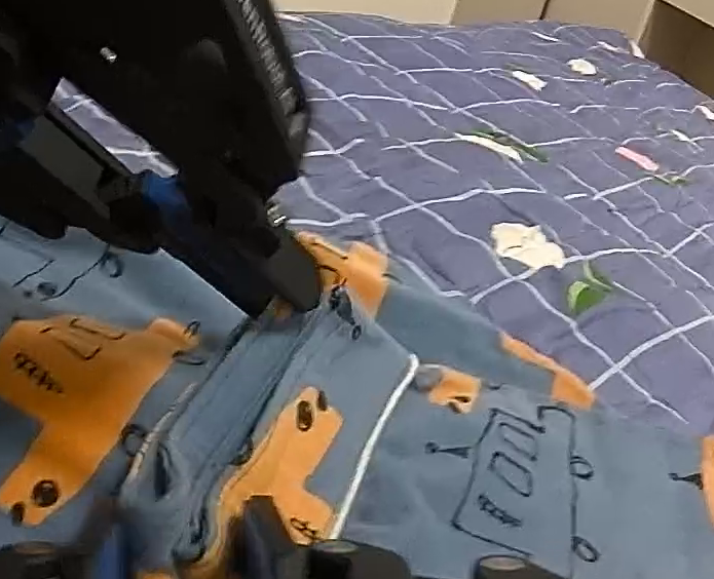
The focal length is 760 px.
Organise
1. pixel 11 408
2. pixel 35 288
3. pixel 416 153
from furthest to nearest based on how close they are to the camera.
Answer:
pixel 416 153, pixel 35 288, pixel 11 408

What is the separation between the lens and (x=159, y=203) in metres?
0.19

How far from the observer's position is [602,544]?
0.21m

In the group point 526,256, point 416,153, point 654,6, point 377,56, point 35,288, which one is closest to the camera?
point 35,288

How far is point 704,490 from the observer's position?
242 mm

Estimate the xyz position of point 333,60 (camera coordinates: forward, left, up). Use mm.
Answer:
(567, 13, 175)

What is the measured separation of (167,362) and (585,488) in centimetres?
13.7

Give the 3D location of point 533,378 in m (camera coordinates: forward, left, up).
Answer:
(0.288, -0.069, -0.033)

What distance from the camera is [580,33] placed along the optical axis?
1251 mm

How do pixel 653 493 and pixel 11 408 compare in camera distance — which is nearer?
pixel 11 408

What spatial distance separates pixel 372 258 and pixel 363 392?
4.11 inches

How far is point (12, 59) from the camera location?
5.22 inches

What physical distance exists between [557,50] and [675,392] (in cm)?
77.3

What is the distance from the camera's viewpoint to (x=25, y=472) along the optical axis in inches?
6.81

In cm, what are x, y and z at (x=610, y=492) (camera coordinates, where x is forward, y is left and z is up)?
(23.3, -8.5, -6.3)

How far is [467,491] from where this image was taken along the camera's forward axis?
217 millimetres

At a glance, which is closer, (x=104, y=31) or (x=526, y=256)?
(x=104, y=31)

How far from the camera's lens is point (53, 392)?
19.2cm

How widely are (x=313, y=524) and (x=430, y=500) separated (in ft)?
0.15

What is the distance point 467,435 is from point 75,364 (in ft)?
0.40

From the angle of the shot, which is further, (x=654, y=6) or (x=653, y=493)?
(x=654, y=6)

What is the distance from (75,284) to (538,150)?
41.3 cm

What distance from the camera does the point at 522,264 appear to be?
0.38m
